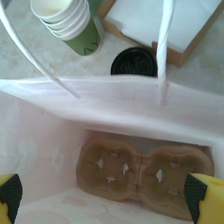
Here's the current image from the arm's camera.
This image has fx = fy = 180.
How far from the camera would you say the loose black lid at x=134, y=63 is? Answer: 14.8 inches, roughly.
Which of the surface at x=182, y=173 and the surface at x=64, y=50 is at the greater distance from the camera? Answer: Looks like the surface at x=64, y=50.
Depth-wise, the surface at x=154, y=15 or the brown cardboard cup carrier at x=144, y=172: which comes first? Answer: Should be the brown cardboard cup carrier at x=144, y=172.
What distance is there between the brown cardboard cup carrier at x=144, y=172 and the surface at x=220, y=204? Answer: Just about 9.6 inches.
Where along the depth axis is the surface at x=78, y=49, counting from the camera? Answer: That's 15.4 inches.
